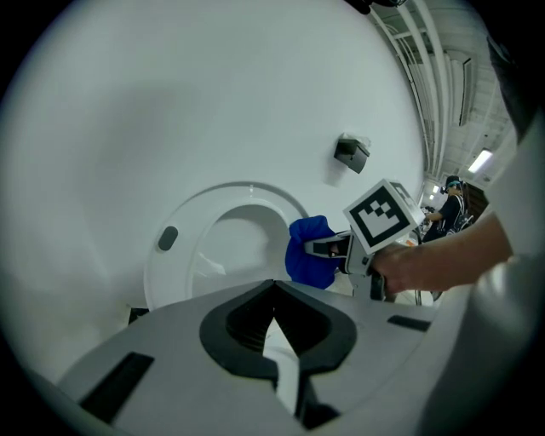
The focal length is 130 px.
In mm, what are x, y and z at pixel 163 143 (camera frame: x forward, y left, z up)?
(286, 326, 225)

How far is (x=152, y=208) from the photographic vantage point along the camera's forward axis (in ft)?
1.112

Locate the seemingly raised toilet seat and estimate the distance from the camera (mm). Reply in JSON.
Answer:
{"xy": [191, 217], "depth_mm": 173}

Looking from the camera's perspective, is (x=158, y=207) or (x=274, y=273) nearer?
(x=274, y=273)

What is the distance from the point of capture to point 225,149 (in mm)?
380

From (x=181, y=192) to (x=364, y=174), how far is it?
1032 millimetres

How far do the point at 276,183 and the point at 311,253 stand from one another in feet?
1.152

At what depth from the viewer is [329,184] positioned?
0.646 meters

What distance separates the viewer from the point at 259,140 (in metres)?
0.415

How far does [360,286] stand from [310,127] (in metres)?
0.581

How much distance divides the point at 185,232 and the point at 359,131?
941 millimetres

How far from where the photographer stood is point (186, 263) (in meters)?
0.184

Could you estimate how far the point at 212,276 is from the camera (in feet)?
0.708

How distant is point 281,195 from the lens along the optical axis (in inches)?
9.15

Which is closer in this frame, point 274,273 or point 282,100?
point 274,273

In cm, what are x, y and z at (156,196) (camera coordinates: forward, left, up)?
(33.3, 37.8, 7.2)

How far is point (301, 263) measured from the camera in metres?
0.244

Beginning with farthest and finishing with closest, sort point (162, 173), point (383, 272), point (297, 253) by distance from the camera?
point (162, 173)
point (297, 253)
point (383, 272)
